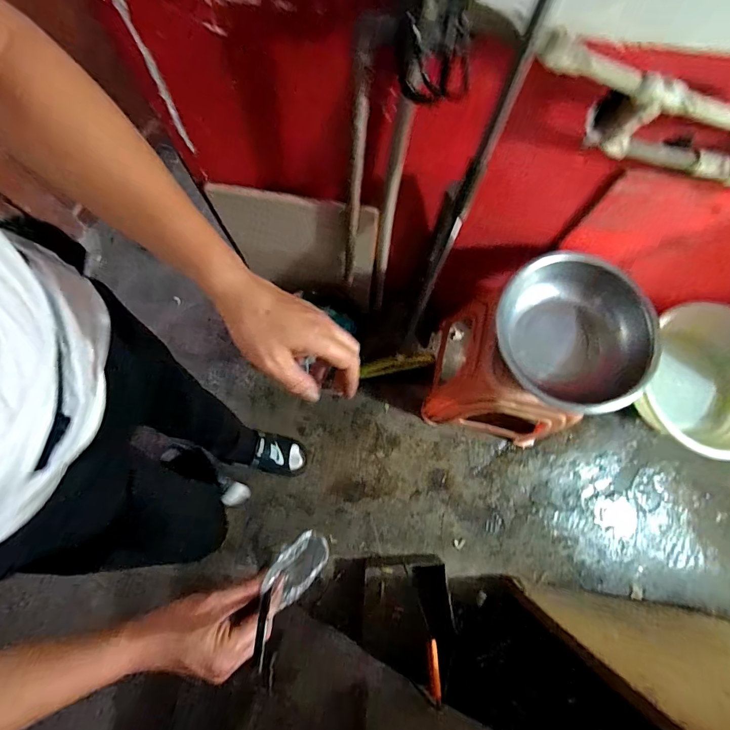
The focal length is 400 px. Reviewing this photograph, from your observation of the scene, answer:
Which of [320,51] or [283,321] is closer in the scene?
[283,321]

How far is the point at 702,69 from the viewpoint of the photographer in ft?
1.66

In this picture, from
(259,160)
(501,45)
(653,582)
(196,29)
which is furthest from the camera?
(653,582)

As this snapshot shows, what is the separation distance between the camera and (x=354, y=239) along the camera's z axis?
881mm

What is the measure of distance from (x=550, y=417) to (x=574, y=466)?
0.47 m

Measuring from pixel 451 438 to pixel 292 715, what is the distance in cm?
82.5

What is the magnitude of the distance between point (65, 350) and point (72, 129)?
0.20m

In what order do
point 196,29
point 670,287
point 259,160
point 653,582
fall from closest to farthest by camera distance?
point 196,29 < point 259,160 < point 670,287 < point 653,582

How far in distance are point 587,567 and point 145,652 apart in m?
1.28

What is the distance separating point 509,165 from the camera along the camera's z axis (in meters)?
0.70

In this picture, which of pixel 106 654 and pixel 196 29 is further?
pixel 196 29

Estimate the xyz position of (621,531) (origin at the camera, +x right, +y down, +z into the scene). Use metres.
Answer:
(0.798, 0.519, 1.248)

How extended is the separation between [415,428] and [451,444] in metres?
0.13

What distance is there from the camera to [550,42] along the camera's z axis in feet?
1.51

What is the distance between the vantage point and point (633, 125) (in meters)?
0.52

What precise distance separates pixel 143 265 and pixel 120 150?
1163mm

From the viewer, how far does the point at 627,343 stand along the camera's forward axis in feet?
2.83

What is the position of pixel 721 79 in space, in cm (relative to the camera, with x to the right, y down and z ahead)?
(45.8, -36.7, 51.5)

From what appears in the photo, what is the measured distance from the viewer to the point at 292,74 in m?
0.57

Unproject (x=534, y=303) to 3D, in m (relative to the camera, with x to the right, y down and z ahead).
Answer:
(0.376, -0.135, 0.889)

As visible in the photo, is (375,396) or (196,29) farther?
(375,396)

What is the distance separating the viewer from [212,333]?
53.74 inches

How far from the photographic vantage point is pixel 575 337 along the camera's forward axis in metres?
0.90
